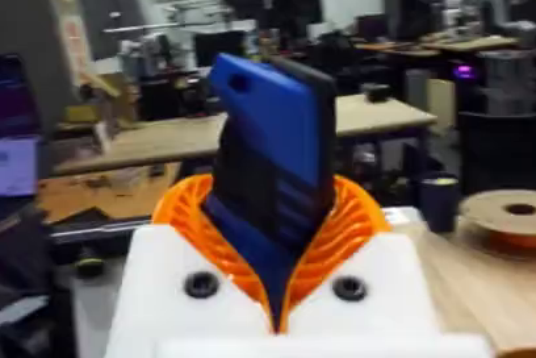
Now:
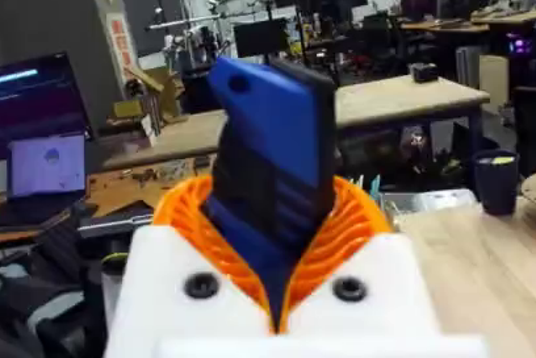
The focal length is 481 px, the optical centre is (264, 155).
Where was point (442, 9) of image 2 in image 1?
[394, 32]
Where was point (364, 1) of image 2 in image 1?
[321, 20]
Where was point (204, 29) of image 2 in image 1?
[163, 37]
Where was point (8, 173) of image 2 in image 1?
out of view
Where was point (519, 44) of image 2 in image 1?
[464, 70]
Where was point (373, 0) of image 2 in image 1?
[331, 19]
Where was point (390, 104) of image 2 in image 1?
[344, 122]
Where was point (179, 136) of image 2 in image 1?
[134, 143]
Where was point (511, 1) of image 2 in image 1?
[458, 30]
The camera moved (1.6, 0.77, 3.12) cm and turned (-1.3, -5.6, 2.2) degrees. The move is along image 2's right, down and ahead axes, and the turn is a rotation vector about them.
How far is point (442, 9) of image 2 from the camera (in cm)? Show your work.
Same point in image 1: (394, 32)
Lens distortion: small
Corrected for the turn = (394, 32) rotated by (1.3, 5.6, -2.2) degrees = (442, 10)
Parallax in y = 10 - 9 = 1 px, too small to triangulate
Depth ≈ 584.0 cm
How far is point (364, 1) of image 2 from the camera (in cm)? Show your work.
Same point in image 1: (321, 20)
Lens distortion: small
Corrected for the turn = (321, 20) rotated by (1.3, 5.6, -2.2) degrees = (364, 3)
Parallax in y = 3 - 1 = 2 px, too small to triangulate
Depth ≈ 613.6 cm
